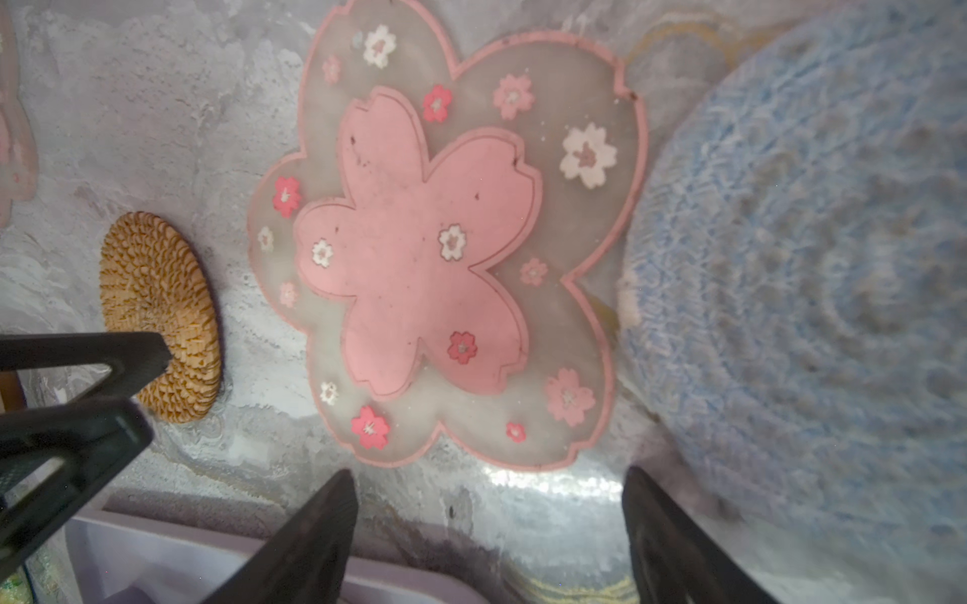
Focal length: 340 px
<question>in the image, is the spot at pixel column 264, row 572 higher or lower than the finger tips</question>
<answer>Lower</answer>
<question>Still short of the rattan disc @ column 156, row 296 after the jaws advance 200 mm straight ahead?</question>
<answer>No</answer>
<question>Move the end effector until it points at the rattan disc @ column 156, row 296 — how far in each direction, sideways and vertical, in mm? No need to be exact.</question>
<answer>left by 173, up by 8</answer>
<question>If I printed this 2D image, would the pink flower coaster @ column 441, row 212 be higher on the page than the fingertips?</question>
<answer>Yes</answer>
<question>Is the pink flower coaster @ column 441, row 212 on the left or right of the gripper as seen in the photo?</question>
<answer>left</answer>
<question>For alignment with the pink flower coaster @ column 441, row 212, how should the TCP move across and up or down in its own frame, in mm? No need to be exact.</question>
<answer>left by 15, up by 61</answer>
